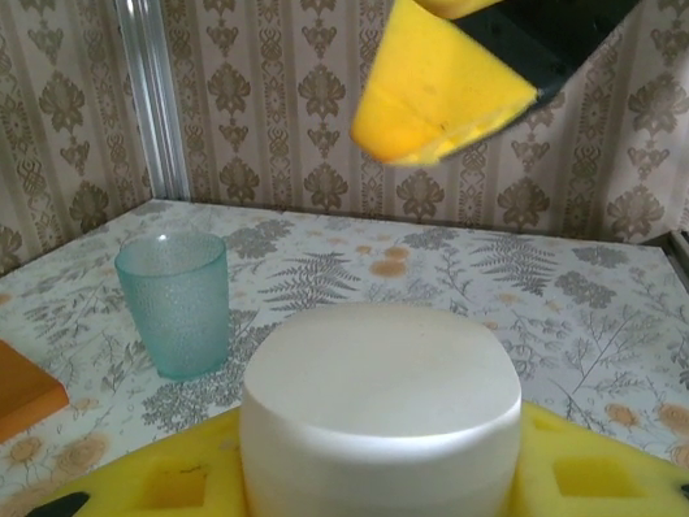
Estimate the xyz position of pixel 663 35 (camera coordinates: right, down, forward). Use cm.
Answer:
(35.8, -25.0, 53.8)

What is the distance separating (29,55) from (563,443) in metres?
0.689

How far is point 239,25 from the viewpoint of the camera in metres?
0.685

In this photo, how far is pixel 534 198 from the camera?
2.168 feet

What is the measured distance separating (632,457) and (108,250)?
64.1cm

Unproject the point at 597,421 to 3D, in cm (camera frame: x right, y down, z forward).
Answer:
(17.5, 11.3, 34.1)

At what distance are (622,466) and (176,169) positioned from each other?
2.677ft

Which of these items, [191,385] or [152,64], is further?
[152,64]

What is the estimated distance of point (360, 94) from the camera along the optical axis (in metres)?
0.674

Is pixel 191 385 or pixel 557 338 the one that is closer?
pixel 191 385

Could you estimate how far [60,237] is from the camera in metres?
0.650

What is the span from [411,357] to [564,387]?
0.352 meters

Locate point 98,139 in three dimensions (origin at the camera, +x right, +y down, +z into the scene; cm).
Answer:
(-32.8, -15.9, 68.8)

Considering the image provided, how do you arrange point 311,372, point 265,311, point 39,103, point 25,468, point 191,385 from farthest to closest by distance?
point 39,103
point 265,311
point 191,385
point 25,468
point 311,372

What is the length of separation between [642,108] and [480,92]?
537 mm

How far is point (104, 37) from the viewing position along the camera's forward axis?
0.676 metres

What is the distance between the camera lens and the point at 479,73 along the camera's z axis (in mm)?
159

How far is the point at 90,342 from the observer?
0.449 m

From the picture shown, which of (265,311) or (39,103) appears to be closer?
(265,311)

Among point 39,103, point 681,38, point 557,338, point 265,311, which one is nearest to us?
point 557,338

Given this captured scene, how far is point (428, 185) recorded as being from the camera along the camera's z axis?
0.699 meters

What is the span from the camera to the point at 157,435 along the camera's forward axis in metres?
0.347

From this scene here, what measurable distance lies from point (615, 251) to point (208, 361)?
1.537 ft
